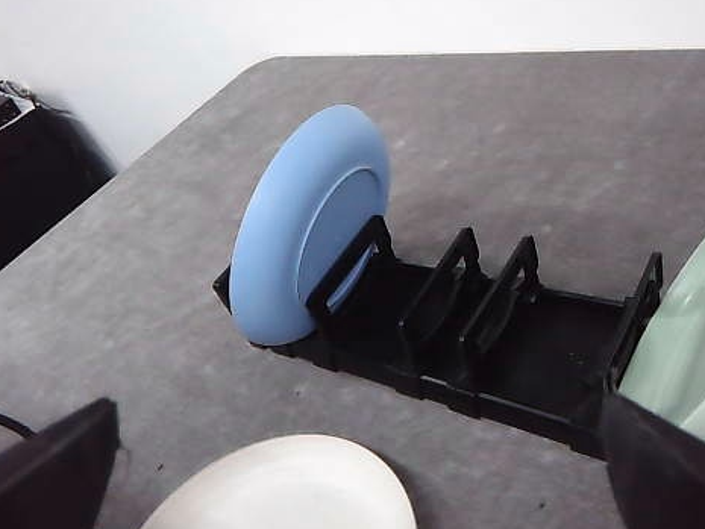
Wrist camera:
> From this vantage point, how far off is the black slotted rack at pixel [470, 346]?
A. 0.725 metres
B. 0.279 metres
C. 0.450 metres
C
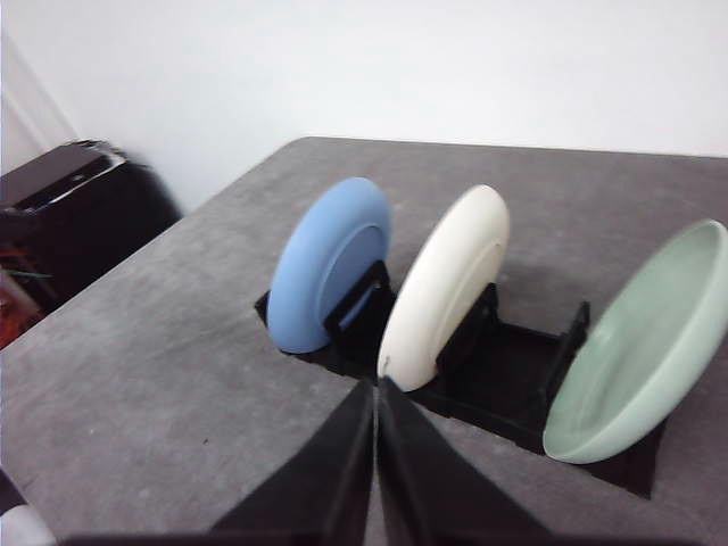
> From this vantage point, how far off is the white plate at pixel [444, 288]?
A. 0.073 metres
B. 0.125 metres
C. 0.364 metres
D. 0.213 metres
C
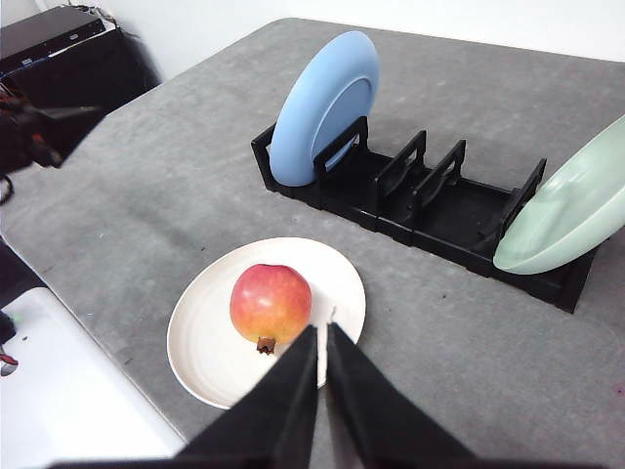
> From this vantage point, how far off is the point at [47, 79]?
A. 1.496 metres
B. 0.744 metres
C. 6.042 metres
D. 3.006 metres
A
